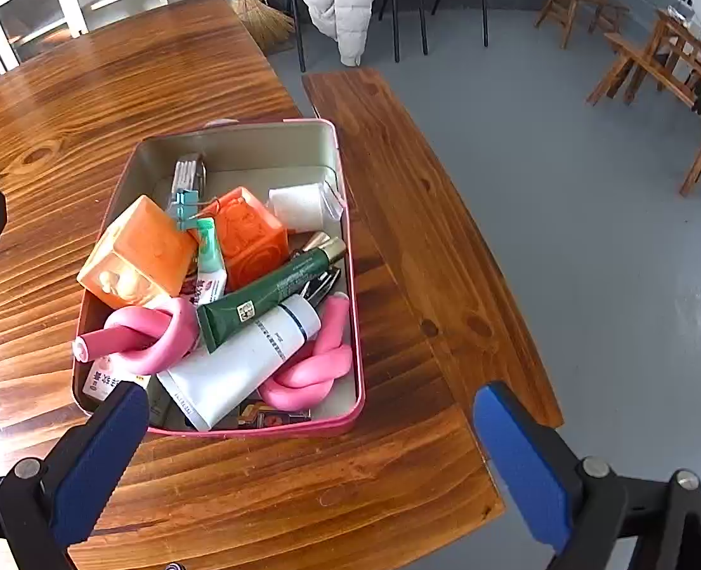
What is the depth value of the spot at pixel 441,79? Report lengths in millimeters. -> ~1736 millimetres
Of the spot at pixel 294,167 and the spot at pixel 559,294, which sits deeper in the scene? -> the spot at pixel 559,294
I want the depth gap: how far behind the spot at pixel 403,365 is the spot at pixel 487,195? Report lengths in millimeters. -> ~1100 millimetres
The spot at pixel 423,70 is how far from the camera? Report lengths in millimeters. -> ~1776 millimetres
